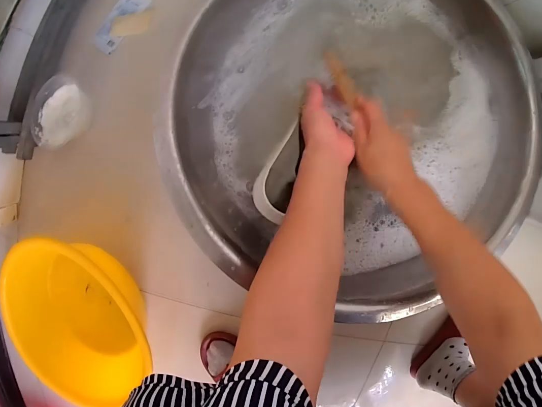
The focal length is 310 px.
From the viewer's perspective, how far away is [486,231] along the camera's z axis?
0.427m

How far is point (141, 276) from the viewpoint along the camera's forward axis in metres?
0.509

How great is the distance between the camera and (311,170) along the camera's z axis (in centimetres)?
36.1

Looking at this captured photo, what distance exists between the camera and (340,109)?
41.4cm

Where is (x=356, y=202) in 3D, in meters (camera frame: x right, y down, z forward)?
(0.130, -0.002, 0.464)

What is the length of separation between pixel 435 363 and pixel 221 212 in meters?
0.489

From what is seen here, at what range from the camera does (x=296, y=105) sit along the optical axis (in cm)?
43.9

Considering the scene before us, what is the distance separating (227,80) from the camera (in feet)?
1.424

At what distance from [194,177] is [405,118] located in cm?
31.9

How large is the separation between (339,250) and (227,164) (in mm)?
213

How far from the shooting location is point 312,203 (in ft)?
1.102

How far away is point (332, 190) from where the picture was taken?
1.158 ft

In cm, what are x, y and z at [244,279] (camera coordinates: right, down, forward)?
(-3.4, 9.0, 36.6)

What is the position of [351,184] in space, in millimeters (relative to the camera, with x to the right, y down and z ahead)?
(123, -30, 466)

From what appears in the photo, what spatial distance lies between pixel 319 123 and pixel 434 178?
0.213 m

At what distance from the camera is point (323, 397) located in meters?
0.577

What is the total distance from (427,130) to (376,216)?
0.532ft
